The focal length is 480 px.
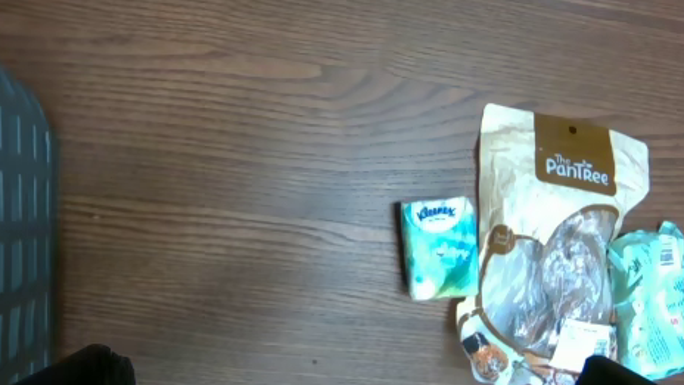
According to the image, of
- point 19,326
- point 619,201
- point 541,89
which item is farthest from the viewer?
point 541,89

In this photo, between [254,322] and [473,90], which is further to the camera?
[473,90]

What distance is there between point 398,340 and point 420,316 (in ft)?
0.086

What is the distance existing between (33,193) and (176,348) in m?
0.148

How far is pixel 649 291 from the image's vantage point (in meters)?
0.383

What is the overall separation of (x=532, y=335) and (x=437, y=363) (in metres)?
0.079

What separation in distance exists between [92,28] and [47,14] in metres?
0.033

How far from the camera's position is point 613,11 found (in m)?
0.423

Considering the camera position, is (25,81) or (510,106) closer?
(25,81)

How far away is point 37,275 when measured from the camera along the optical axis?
30.9 centimetres

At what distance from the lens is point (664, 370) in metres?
0.376

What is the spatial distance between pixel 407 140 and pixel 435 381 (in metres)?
0.198

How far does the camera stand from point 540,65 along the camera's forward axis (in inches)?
16.18

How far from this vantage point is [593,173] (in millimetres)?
382

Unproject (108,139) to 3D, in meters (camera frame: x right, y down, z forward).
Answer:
(-0.176, -0.040, 0.363)

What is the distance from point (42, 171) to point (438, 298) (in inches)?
11.54

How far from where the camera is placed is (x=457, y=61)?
1.318 feet

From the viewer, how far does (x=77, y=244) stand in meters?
0.356

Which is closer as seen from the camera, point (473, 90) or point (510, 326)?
point (510, 326)

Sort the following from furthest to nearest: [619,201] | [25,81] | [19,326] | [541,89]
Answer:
[541,89]
[619,201]
[25,81]
[19,326]

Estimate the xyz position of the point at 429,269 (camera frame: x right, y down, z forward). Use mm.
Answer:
(66, 58, 359)

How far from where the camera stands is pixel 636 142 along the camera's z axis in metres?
0.413

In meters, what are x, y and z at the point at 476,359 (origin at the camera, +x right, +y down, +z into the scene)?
(0.106, 0.131, 0.370)
